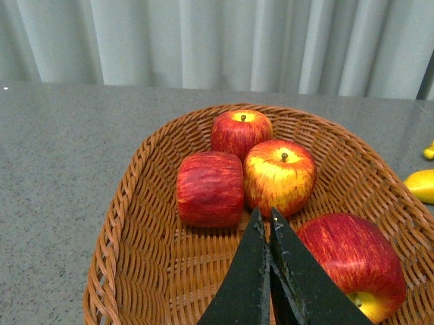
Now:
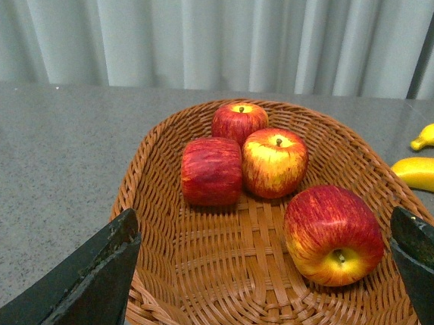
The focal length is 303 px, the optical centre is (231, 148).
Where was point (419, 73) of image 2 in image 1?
[430, 72]
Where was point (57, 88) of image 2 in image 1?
[49, 87]
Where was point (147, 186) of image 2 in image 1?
[138, 208]
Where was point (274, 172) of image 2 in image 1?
[279, 191]
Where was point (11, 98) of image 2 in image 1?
[1, 99]
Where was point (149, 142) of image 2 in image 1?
[142, 156]
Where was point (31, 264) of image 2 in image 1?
[10, 295]
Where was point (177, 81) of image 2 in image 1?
[175, 79]
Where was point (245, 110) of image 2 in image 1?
[246, 119]
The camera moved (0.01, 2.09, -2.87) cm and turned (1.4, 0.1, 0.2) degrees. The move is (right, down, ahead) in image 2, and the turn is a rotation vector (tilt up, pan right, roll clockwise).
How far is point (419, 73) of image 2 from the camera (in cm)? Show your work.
In image 1: (430, 72)
Lens distortion: small
Without the rotation = (430, 72) rotated by (-1.4, -0.1, -0.2) degrees = (428, 79)
Parallax in x = 428 - 419 = 9 px, too small to triangulate
Depth by eye ≈ 63.7 cm
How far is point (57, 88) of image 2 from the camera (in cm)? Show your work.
In image 1: (49, 87)
Lens distortion: small
Without the rotation = (49, 87) rotated by (-1.4, -0.1, -0.2) degrees = (49, 95)
Parallax in x = 49 - 57 = -8 px, too small to triangulate
Depth by eye ≈ 65.3 cm
